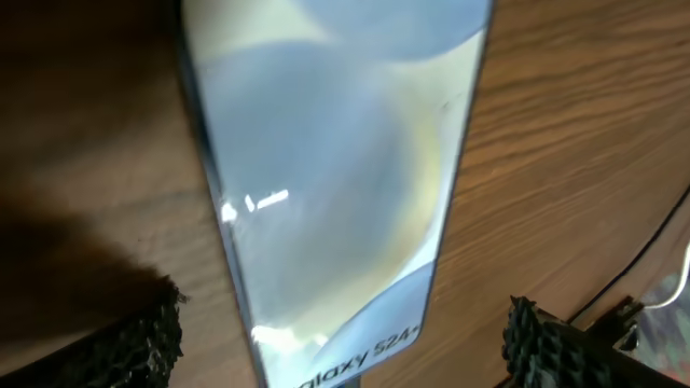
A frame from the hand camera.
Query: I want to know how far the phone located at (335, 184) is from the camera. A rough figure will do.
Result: ~98 mm
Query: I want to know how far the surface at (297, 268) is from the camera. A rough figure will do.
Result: ~107 mm
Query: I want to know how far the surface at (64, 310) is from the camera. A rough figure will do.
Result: ~82 mm
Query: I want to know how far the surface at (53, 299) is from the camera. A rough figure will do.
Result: ~79 mm
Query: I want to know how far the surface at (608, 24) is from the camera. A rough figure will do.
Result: ~132 mm
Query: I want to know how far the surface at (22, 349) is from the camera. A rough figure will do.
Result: ~82 mm
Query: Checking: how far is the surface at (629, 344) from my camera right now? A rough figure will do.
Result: ~459 mm
